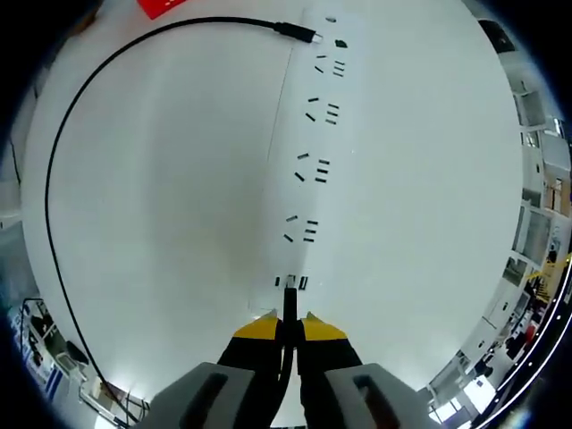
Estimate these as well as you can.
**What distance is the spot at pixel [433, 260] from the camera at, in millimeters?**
About 157mm

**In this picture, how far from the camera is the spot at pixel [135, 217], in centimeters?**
About 11.2cm

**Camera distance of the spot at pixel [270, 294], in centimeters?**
About 14.1cm

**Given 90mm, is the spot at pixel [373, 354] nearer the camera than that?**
No

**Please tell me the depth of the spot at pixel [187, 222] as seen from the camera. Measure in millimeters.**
About 119mm

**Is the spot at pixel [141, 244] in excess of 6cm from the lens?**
Yes

